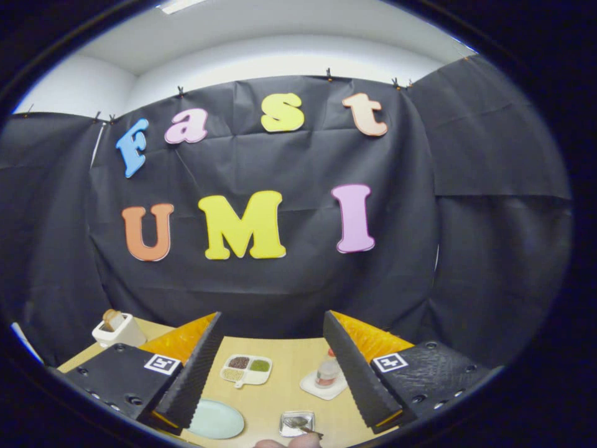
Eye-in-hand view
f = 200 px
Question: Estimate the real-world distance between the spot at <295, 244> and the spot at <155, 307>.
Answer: 80.4 centimetres.

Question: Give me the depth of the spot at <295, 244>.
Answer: 79.2 centimetres.

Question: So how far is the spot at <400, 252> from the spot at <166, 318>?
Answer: 117.9 centimetres.

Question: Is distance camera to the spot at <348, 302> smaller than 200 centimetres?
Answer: Yes.

